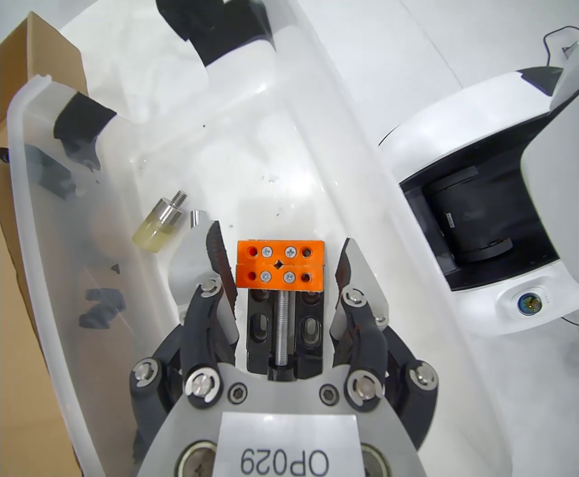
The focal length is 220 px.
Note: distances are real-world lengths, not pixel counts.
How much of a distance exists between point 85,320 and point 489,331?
0.598 m

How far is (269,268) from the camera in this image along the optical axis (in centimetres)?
13.2

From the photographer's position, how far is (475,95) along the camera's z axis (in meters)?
0.470

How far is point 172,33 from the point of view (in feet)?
0.738

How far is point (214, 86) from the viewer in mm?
209

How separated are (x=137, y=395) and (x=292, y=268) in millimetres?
91

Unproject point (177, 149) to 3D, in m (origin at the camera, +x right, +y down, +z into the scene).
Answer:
(-0.102, -0.093, 0.211)

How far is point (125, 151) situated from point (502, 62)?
1304 millimetres

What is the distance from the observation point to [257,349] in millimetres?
150

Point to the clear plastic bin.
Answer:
(27,235)

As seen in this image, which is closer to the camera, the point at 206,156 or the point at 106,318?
the point at 106,318

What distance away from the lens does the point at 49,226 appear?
131 mm

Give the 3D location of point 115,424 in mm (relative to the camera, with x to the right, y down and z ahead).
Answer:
(-100, 109, 120)

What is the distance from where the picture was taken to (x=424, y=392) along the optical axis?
64 millimetres

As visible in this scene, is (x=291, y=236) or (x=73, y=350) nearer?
(x=73, y=350)

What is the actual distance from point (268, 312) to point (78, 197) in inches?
6.66

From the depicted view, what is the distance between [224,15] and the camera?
136 mm

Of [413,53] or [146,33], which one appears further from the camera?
[413,53]
